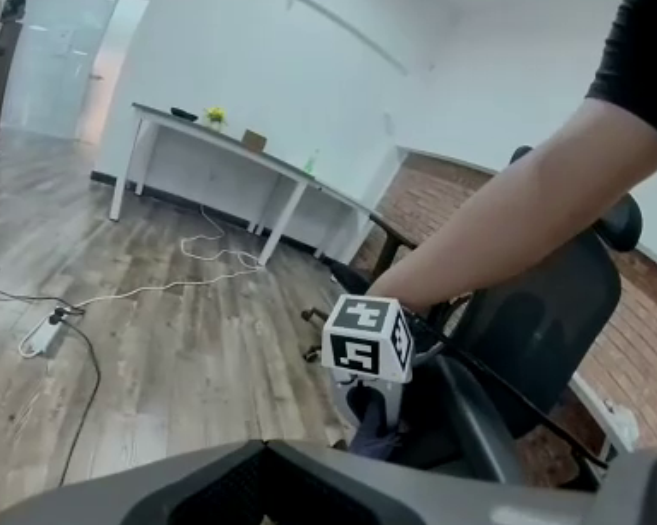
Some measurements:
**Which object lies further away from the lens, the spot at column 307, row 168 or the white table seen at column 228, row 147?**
the spot at column 307, row 168

